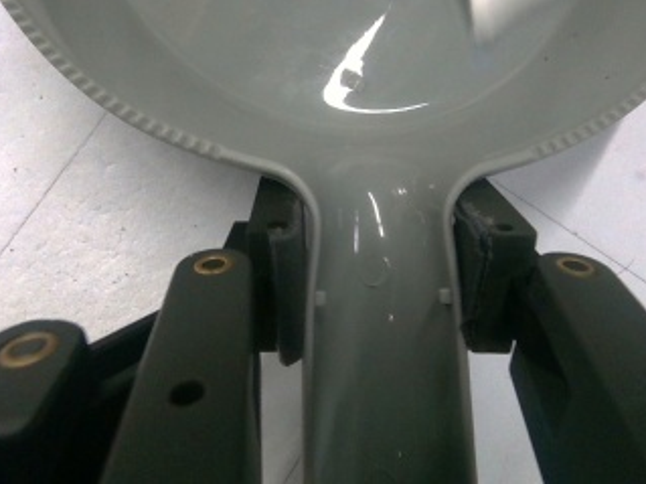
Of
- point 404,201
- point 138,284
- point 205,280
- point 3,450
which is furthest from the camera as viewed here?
point 138,284

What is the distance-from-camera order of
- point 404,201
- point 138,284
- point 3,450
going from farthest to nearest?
point 138,284 → point 404,201 → point 3,450

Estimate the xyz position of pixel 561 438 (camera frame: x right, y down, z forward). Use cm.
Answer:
(3.4, 2.8, 6.0)

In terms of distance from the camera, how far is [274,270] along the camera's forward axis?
0.247 ft

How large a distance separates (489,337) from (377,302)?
0.022m

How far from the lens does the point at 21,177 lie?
0.381 feet

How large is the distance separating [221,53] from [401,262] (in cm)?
6.8

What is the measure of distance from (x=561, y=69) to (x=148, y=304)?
0.384 feet

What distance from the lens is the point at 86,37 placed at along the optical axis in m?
0.093

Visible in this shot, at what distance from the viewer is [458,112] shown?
0.108 m

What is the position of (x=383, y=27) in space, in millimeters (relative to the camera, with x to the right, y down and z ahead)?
(15, -54, 110)

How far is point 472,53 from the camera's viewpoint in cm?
11.0

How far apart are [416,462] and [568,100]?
0.083 meters

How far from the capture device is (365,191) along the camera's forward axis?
0.095 metres

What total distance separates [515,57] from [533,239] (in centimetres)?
6.1

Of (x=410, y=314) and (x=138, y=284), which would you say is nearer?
(x=410, y=314)

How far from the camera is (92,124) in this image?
118 millimetres

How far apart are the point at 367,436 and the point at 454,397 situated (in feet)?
0.059

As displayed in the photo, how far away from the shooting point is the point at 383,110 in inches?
4.29

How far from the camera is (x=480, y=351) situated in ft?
0.270

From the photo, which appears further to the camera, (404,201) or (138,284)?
(138,284)

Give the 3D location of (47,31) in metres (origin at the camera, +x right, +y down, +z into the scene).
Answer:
(-0.052, -0.040, 0.085)

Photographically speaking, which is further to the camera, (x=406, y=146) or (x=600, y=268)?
(x=406, y=146)
